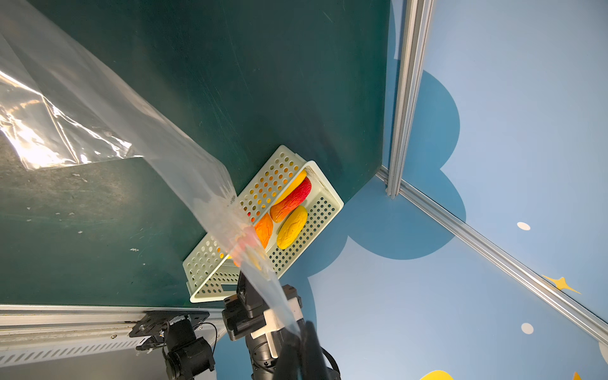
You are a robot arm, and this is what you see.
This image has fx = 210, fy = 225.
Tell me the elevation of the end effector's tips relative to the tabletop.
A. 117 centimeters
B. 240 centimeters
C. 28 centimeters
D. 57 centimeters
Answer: C
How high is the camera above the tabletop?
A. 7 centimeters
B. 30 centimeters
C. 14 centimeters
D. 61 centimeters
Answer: B
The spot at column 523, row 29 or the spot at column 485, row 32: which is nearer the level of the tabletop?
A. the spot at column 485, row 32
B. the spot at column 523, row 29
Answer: A
